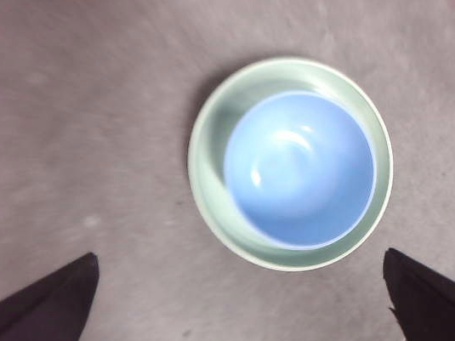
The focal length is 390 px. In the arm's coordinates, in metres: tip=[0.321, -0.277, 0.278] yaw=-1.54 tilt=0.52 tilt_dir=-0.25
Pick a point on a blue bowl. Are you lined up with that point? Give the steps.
Blue bowl: pixel (299, 174)
Going straight down, the gripper lands at: (204, 236)
Error right in the image: about 0.094 m
Error up in the image: about 0.060 m
Image right, in the arm's axes = (cos(yaw), sin(yaw)) = (cos(-1.54), sin(-1.54)) = (0.031, -1.000)
Image up, in the arm's axes = (-sin(yaw), cos(yaw)) = (1.000, 0.031)
Move = error right * image right + error up * image up = 0.094 * (0.031, -1.000) + 0.060 * (1.000, 0.031) = (0.063, -0.092) m
New position = tip + move = (0.321, -0.277) + (0.063, -0.092) = (0.384, -0.369) m
Length of the move = sqrt(0.063^2 + (-0.092)^2) = 0.112 m
Lined up (within 0.02 m)? 0.112 >= 0.02, so no
